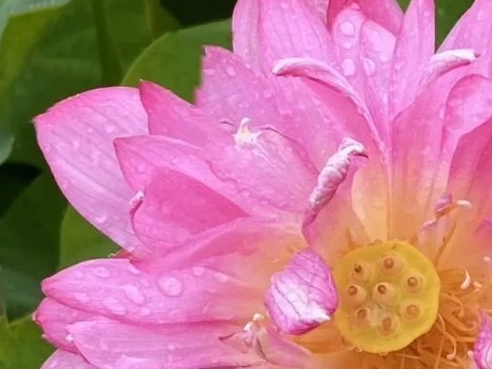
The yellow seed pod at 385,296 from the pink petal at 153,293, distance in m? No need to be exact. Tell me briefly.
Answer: Around 0.06 meters.
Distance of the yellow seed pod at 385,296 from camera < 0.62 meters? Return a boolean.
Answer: True
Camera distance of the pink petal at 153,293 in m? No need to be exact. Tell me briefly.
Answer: Roughly 0.34 meters.
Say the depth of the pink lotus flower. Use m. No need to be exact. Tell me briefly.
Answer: 0.37 meters from the camera.
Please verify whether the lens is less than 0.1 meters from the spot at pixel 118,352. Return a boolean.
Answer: False
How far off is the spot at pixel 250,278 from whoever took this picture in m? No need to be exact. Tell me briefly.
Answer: The depth is 0.35 meters.
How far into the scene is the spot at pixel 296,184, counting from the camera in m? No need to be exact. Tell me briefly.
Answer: Estimated at 0.34 meters.
